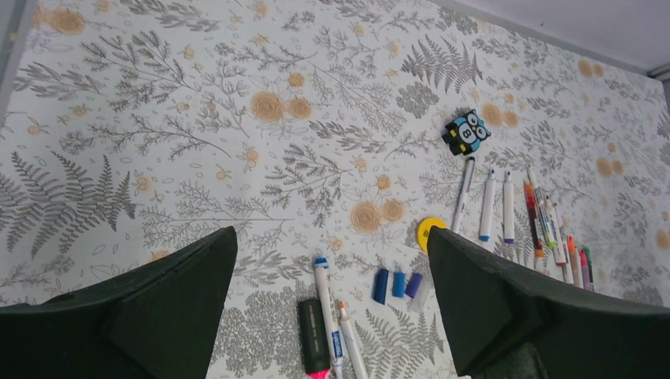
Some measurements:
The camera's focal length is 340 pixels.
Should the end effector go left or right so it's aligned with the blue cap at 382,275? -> right
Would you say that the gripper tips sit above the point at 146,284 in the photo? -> yes
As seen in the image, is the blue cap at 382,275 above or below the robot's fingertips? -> below
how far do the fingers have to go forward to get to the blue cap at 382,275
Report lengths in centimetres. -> 10.5 cm
